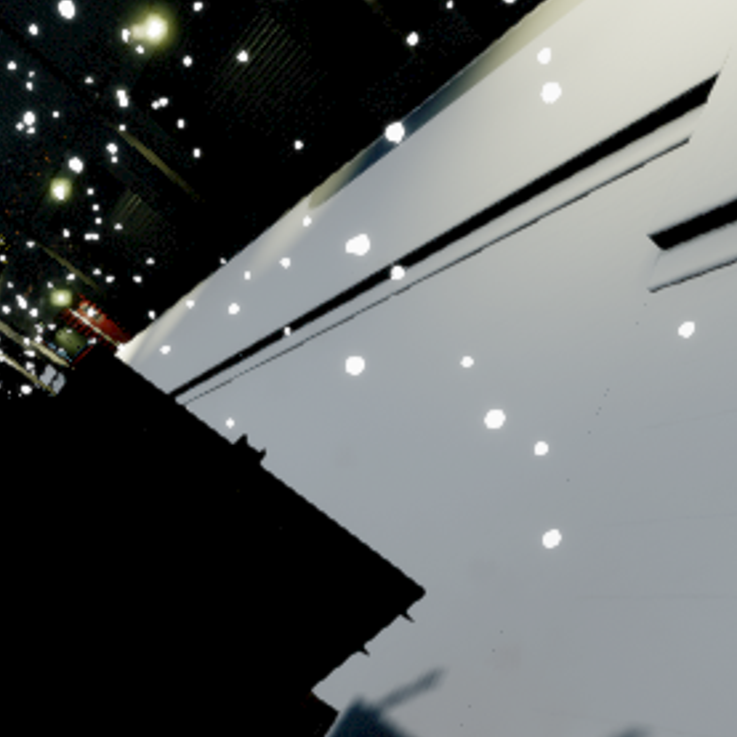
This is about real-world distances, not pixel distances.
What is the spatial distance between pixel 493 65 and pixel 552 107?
389cm

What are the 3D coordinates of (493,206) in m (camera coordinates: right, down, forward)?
(1.42, -1.78, 11.01)

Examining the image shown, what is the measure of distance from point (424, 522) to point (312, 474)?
3035 mm

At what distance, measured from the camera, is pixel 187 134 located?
21921 millimetres

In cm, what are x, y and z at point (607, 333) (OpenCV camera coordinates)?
(196, -20, 760)

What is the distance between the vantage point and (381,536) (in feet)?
26.8

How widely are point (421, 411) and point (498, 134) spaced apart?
16.0ft

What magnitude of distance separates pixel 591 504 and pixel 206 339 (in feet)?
48.7

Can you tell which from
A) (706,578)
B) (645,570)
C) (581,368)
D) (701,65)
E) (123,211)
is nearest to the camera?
(706,578)

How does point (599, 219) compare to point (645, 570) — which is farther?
point (599, 219)

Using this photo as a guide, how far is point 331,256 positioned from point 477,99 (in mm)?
3292

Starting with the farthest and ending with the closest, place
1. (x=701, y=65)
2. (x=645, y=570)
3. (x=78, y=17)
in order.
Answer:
(x=78, y=17), (x=701, y=65), (x=645, y=570)

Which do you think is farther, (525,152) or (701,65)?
(525,152)

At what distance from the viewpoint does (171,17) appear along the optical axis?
61.8ft

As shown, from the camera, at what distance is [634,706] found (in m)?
4.67

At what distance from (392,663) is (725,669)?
112 inches

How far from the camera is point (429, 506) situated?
786cm

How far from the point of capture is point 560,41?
43.1 feet

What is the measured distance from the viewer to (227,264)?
24.1 meters

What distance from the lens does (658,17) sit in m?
10.8

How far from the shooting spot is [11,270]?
3111 centimetres

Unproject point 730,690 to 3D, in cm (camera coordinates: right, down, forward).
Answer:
(185, 168, 433)

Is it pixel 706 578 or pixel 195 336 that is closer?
pixel 706 578
